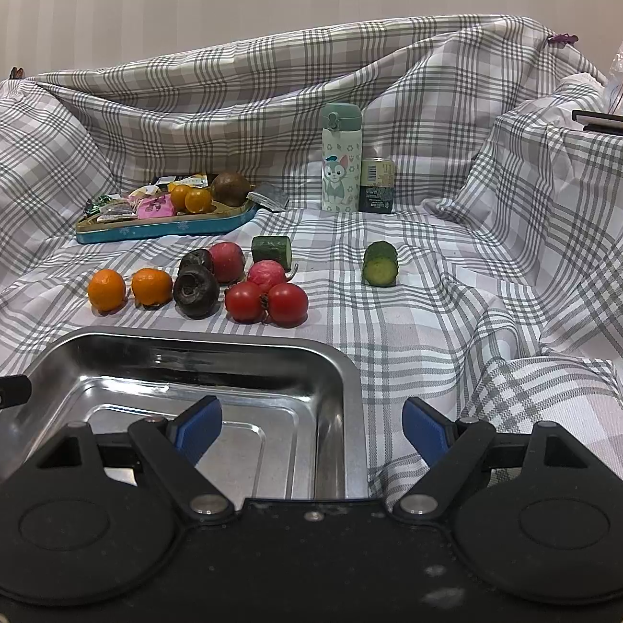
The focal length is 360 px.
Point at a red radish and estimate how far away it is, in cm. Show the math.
Position in the image: (265, 273)
Opposite edges: (253, 282), (281, 265)
Size in the image = √((281 - 253)² + (282 - 265)²) = 33 px
Physical size ≈ 2.9 cm
Depth = focal length · physical size / size in the image = 360 · 2.9 / 33 = 31.6 cm
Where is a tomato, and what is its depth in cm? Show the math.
Position in the image: (286, 299)
Opposite edges: (288, 282), (288, 326)
Size in the image = 326 - 282 = 44 px
Physical size ≈ 3.5 cm
Depth = focal length · physical size / size in the image = 360 · 3.5 / 44 = 28.6 cm
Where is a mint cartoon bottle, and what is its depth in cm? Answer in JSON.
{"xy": [342, 120], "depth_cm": 47.3}
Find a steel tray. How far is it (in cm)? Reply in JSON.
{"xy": [292, 438], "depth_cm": 21.9}
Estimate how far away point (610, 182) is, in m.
0.205
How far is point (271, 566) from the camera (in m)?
0.043
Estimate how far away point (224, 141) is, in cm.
57.2
